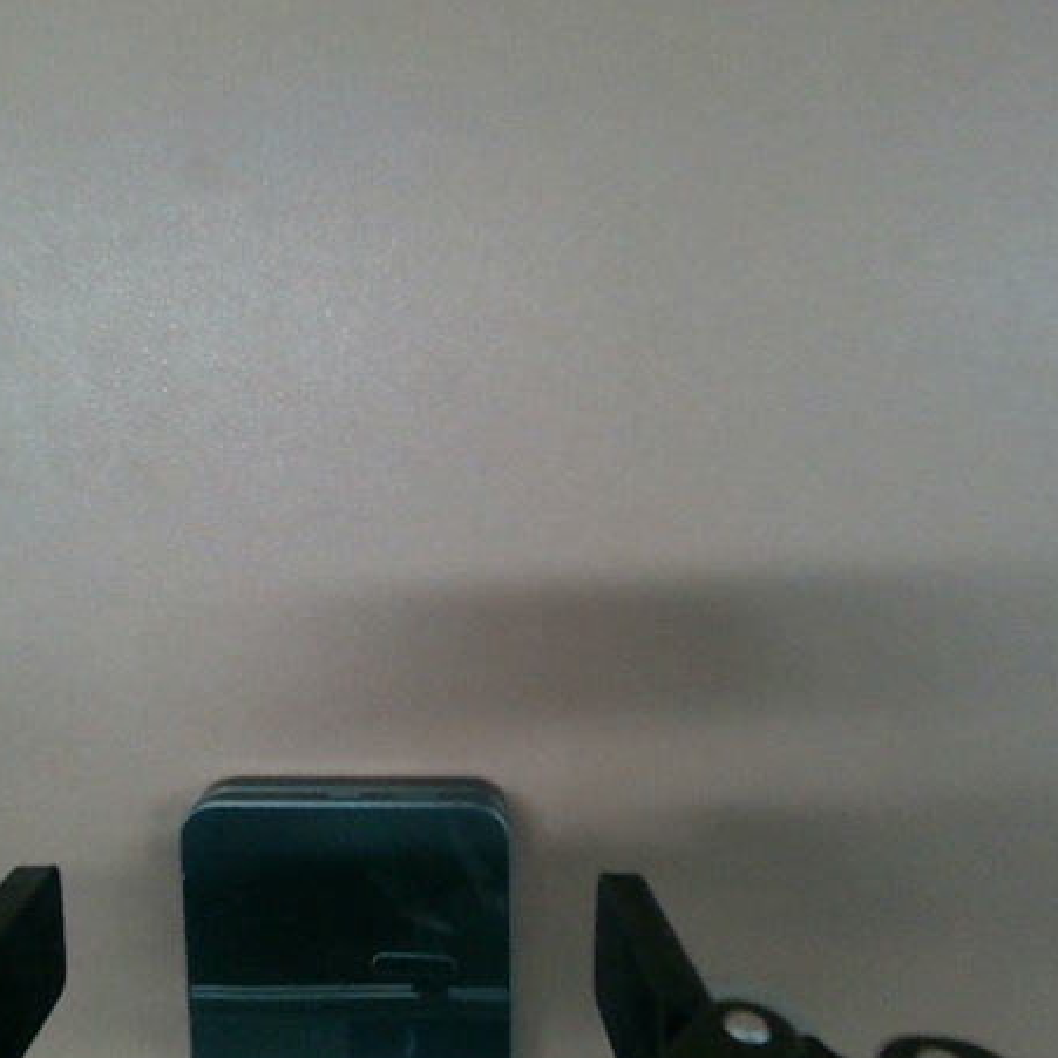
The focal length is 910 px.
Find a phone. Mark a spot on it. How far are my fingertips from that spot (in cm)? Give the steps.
Where the fingertips would meet: at (337, 894), depth ≈ 16.4 cm
Phone: at (348, 901), depth ≈ 19.5 cm
Forward = object depth − fingertip depth = 19.5 − 16.4 = 3.1 cm
Right of the fingertips ≈ 0.0 cm
Down from the fingertips ≈ 1.3 cm
Total distance = √(forward² + right² + down²) = √(3.1² + 0.0² + 1.3²) = 3.4 cm
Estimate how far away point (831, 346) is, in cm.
19.2
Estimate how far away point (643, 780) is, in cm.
20.2
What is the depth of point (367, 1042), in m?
0.197
